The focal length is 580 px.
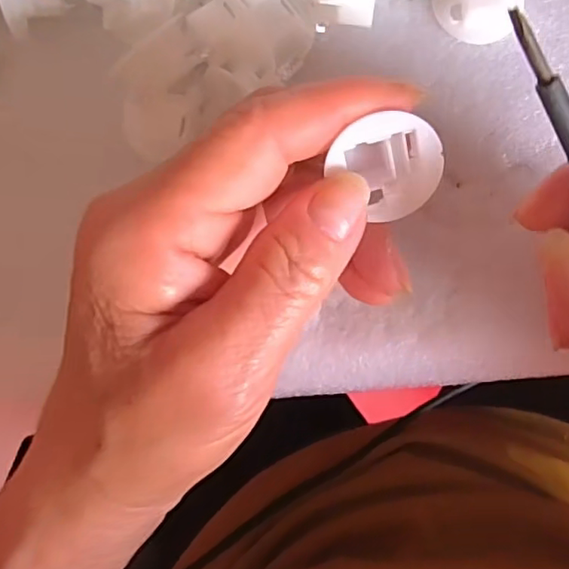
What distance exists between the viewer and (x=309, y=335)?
21.8cm

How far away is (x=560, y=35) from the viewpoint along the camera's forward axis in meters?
0.189

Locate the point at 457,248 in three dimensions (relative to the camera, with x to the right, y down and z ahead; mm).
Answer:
(65, -14, 206)

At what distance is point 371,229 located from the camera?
6.86 inches

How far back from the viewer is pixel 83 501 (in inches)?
6.40

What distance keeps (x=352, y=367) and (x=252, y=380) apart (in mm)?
80

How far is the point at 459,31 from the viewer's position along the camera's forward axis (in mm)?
194

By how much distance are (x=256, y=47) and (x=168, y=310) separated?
3.66 inches

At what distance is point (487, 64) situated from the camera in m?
0.195

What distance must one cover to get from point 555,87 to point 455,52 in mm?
94

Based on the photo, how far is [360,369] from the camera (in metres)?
0.216

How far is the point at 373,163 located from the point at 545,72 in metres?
0.058

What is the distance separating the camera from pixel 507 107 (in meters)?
0.195

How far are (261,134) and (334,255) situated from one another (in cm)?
3.5

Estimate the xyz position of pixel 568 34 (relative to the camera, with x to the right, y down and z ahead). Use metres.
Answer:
(0.104, -0.092, 0.188)

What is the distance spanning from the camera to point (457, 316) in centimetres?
20.6

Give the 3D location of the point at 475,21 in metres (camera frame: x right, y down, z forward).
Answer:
(0.068, -0.094, 0.190)

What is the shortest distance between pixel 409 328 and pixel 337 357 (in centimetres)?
2.9
